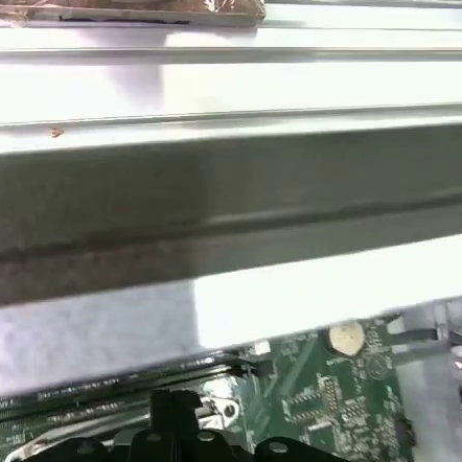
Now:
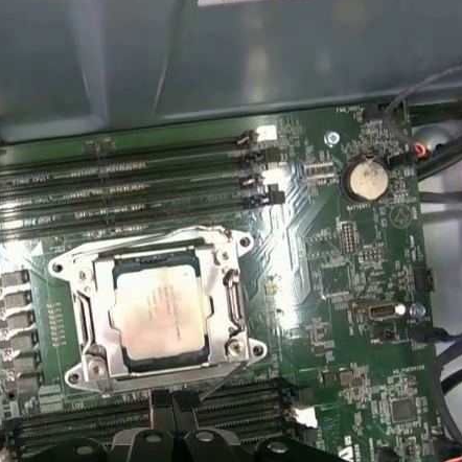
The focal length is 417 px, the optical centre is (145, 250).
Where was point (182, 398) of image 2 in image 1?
on the gripper
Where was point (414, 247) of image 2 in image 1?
[392, 397]
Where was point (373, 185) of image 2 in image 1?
[351, 339]
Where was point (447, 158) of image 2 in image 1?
hidden
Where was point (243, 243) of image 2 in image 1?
[227, 412]
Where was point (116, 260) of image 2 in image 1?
hidden
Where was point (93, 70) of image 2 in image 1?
hidden
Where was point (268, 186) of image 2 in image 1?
[254, 354]
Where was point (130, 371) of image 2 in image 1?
out of view
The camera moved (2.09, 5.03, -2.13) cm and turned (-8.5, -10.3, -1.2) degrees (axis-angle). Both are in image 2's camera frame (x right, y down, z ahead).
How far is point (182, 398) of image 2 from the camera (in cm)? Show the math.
Same point in image 1: it moves with the camera, so can't triangulate
Estimated depth ≈ 14.8 cm
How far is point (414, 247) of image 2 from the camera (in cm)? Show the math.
Same point in image 1: (392, 397)
Lens distortion: small
Without the rotation = (392, 397) rotated by (8.5, 10.3, 1.2) degrees = (489, 351)
Disparity in y = 351 − 247 = 104 px
Pixels from centre = 351 − 250 = 101 px
Depth = (focal length × move down − pixels from centre × move ahead) / disparity = (417 × 5.03 − 101 × (-2.13)) / 104 = (2097.51 − (-215.13)) / 104 = 2312.64 / 104 = 22.2 cm
